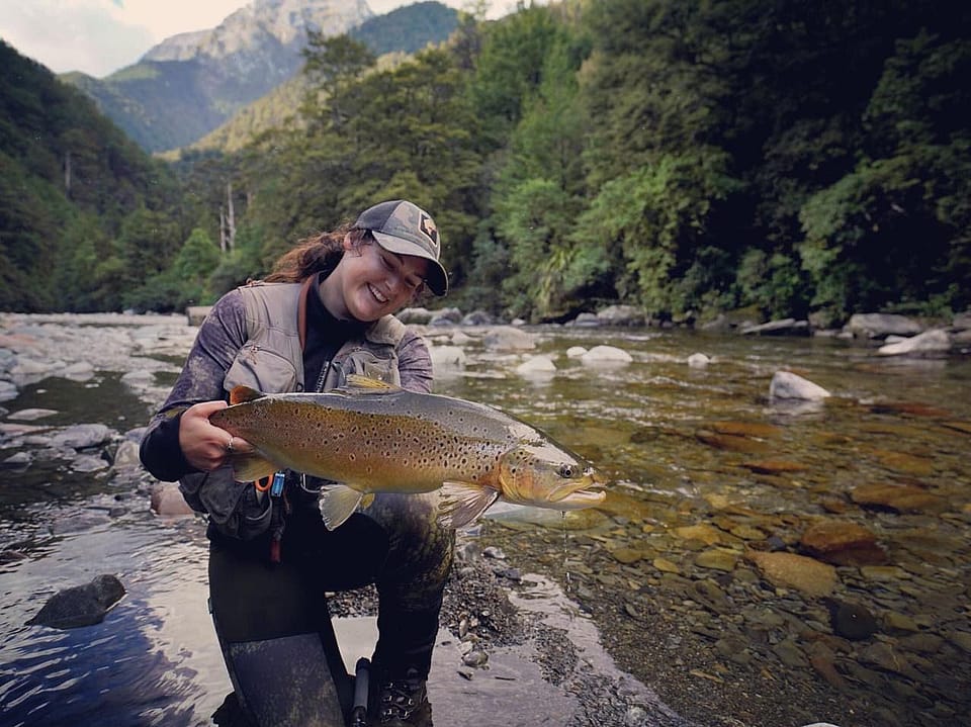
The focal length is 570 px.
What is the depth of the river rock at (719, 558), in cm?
331.1
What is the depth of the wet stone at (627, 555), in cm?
331.8
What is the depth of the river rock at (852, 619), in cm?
266.0
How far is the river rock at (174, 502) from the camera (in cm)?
382.0
